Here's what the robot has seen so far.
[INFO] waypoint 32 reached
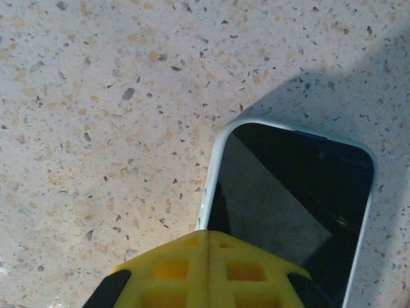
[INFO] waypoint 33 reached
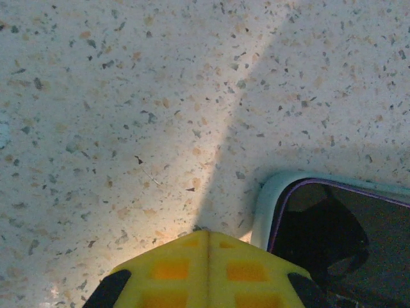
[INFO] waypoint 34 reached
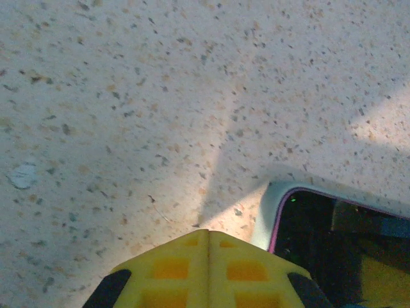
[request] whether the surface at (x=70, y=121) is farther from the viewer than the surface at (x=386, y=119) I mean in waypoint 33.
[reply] no
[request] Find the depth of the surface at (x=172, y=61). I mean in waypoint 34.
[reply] I'd estimate 102 mm.
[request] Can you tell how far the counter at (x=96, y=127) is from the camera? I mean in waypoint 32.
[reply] I'd say 96 mm.
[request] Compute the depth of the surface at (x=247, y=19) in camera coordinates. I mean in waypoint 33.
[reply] The camera is 95 mm from the surface at (x=247, y=19).
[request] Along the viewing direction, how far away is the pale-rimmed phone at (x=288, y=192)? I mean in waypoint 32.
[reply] It's about 101 mm away.
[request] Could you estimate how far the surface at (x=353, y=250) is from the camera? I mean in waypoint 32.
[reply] 109 mm.
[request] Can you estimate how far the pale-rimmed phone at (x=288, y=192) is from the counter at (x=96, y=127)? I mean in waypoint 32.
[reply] Best guess: 80 mm.
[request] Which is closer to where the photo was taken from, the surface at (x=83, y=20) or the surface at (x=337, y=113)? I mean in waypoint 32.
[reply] It looks like the surface at (x=83, y=20) is nearer.
